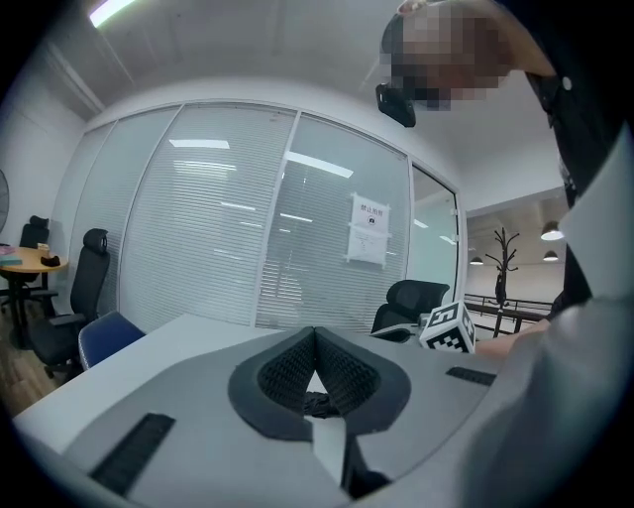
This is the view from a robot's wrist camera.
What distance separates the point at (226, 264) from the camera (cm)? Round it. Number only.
79
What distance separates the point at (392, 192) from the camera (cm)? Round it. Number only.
110
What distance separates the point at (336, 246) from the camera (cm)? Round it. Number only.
96
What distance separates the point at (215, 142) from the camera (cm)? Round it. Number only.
78
